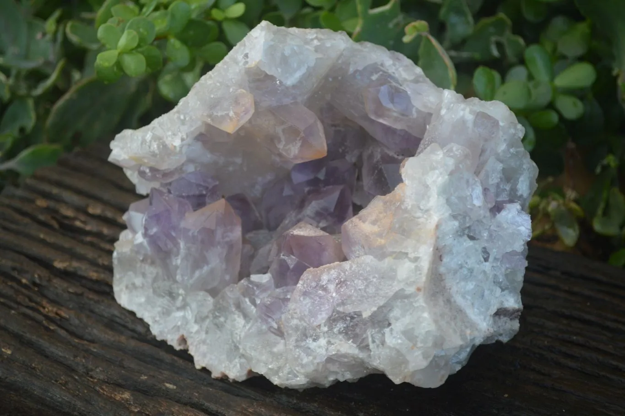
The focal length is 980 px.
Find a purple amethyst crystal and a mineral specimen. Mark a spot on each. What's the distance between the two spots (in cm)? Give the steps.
Purple amethyst crystal: pixel (301, 253), depth ~ 35.9 cm
Mineral specimen: pixel (325, 216), depth ~ 38.2 cm
Gap in the image plane ~ 1.6 cm
Depth gap = 38.2 - 35.9 = 2.3 cm
Total distance = sqrt(gap in the image plane**2 + depth gap**2) = sqrt(1.6**2 + 2.3**2) = 2.8 cm
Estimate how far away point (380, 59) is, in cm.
36.5
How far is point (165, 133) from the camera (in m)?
0.360
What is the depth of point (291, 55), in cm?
34.7
